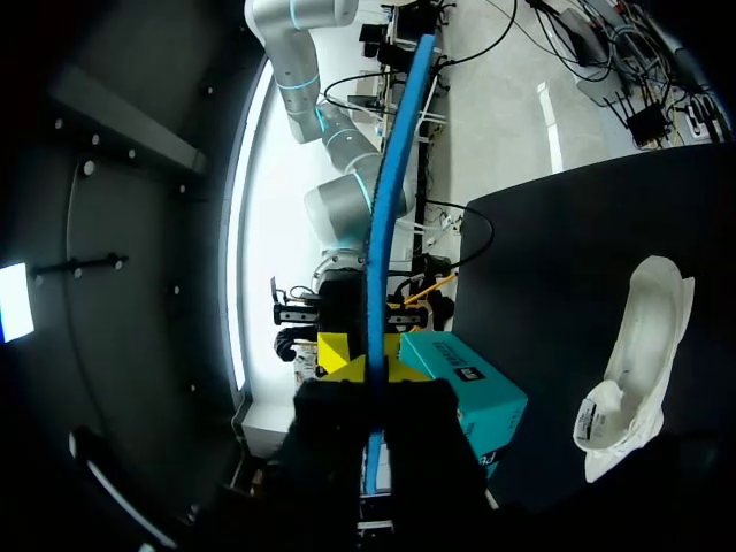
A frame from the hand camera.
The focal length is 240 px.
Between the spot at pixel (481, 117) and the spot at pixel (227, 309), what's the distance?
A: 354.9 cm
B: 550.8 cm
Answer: A: 354.9 cm
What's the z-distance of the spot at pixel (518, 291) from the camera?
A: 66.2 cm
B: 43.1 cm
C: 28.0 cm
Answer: B: 43.1 cm
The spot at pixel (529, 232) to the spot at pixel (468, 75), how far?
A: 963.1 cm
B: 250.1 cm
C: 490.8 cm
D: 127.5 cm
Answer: B: 250.1 cm
